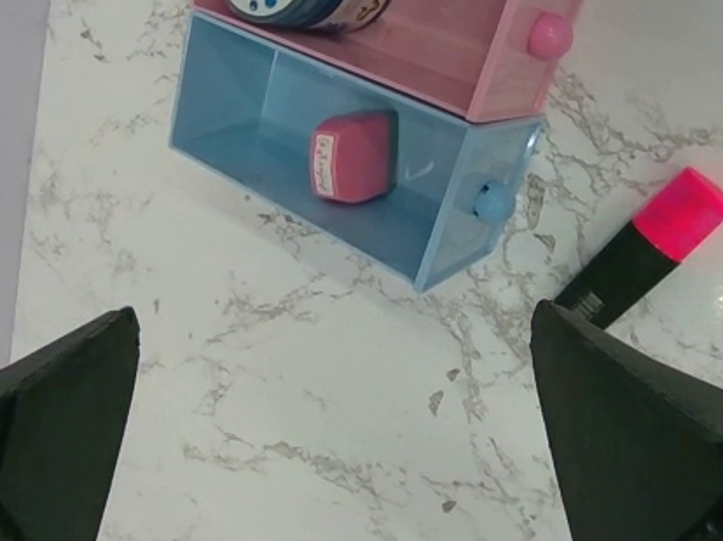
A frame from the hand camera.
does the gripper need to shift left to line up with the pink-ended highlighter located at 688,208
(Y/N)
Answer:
N
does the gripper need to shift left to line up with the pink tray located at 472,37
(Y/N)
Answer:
N
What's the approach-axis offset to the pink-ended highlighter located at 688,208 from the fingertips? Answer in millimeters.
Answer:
107 millimeters
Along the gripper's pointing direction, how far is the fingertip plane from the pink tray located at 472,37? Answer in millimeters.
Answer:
208 millimeters
